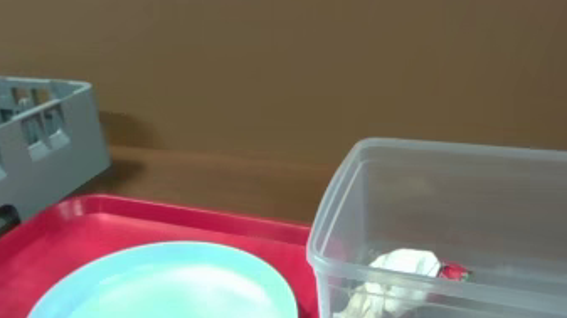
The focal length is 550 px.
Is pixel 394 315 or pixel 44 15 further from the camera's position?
pixel 44 15

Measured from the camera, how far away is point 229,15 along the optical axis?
0.615 metres

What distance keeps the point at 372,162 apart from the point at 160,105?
1.158ft

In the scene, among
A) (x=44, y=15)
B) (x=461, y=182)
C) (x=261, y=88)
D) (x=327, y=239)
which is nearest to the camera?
(x=327, y=239)

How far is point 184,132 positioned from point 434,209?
363 mm

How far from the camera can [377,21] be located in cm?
57.3

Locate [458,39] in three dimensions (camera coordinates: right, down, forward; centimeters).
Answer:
(17.4, -11.9, 55.8)

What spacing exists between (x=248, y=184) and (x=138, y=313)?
23.5cm

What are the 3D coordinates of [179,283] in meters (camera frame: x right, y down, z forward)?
(-0.082, 0.098, 0.422)

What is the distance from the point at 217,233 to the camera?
0.499 m

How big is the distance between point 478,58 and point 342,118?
154 millimetres

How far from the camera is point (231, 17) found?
0.614 metres

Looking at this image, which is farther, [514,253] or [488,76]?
[488,76]

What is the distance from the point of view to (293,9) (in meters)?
0.592

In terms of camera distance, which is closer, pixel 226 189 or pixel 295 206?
pixel 295 206

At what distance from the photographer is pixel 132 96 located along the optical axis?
2.267 feet

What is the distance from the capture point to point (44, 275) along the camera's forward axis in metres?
0.441

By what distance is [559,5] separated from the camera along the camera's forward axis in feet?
1.715

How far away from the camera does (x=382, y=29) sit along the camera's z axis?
574mm

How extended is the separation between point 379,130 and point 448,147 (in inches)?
8.12

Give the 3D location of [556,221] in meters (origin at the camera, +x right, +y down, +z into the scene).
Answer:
(0.201, 0.046, 0.410)

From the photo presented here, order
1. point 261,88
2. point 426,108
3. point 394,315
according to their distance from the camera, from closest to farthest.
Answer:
1. point 394,315
2. point 426,108
3. point 261,88

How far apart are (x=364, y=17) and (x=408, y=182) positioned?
0.223m
